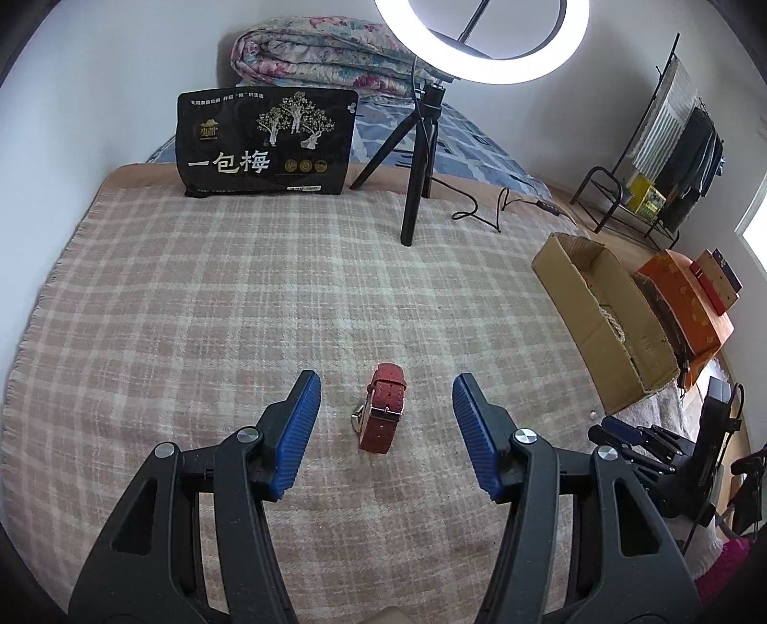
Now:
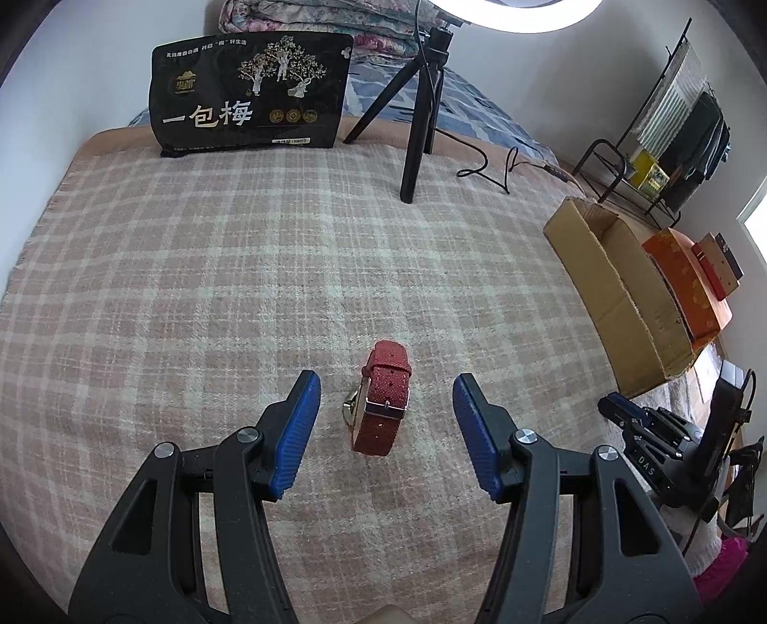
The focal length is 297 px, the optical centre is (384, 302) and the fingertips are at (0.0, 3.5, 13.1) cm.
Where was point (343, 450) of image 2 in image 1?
[352, 452]
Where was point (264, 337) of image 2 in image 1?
[286, 360]
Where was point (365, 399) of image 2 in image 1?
[370, 408]
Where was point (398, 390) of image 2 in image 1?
[395, 399]
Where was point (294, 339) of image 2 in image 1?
[311, 362]
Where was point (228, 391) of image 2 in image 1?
[256, 403]
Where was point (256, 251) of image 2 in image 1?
[278, 289]
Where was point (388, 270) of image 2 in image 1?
[389, 306]
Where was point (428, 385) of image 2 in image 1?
[422, 401]
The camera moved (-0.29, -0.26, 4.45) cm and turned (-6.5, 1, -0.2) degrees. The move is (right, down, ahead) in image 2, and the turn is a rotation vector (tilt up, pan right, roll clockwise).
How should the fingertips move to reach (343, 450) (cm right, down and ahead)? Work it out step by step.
In image 1: (352, 452)
Lens distortion: too large to triangulate
Estimated depth ≈ 16.1 cm
Right of the camera ≈ -2.4 cm
Down from the camera ≈ 8.8 cm
From the fingertips = (right, down, depth) − fingertips = (-2.4, 8.8, 16.1) − (0.0, 3.5, 13.1) = (-2.4, 5.3, 3.0) cm
Between the fingers? no
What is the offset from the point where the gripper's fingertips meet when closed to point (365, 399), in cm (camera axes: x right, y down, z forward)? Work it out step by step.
In image 1: (370, 408)
Lens distortion: small
Without the rotation = (370, 408) rotated by (6.5, -1, 0.2) degrees = (365, 371)
Shift in y = 371 − 399 = -28 px
Pixels from centre = 371 − 302 = 69 px
Depth = (focal length × move down − pixels from centre × move ahead) / shift = (297 × (-0.26) − 69 × 4.45) / (-28) = (-77.22 − 307.05) / (-28) = -384.27 / (-28) = 13.7 cm
Right of the camera ≈ -0.9 cm
Down from the camera ≈ 4.7 cm
From the fingertips = (right, down, depth) − fingertips = (-0.9, 4.7, 13.7) − (0.0, 3.5, 13.1) = (-0.9, 1.2, 0.6) cm
Between the fingers? maybe
